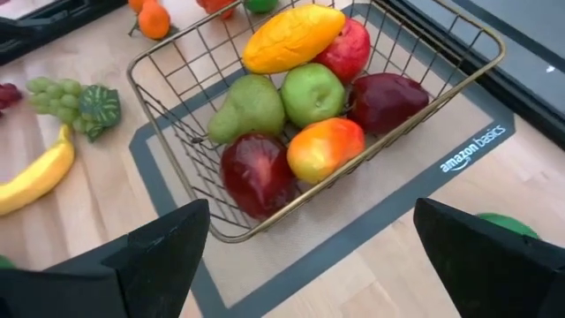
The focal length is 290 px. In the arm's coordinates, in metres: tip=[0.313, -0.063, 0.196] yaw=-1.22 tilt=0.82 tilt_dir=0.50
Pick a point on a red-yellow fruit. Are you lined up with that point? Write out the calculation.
Red-yellow fruit: pixel (326, 147)
Where the gripper would land if lowered straight down: (325, 264)
Gap right in the image: about 0.007 m
Gap up in the image: about 0.084 m
Image right, in the arm's axes = (cos(yaw), sin(yaw)) = (cos(-1.22), sin(-1.22)) = (0.344, -0.939)
Image up, in the arm's axes = (-sin(yaw), cos(yaw)) = (0.939, 0.344)
Move = gap right * image right + gap up * image up = 0.007 * (0.344, -0.939) + 0.084 * (0.939, 0.344) = (0.081, 0.022) m
New position = tip + move = (0.313, -0.063) + (0.081, 0.022) = (0.394, -0.041) m
Length of the move = sqrt(0.081^2 + 0.022^2) = 0.084 m
Lined up (within 0.02 m)? 0.084 >= 0.02, so no
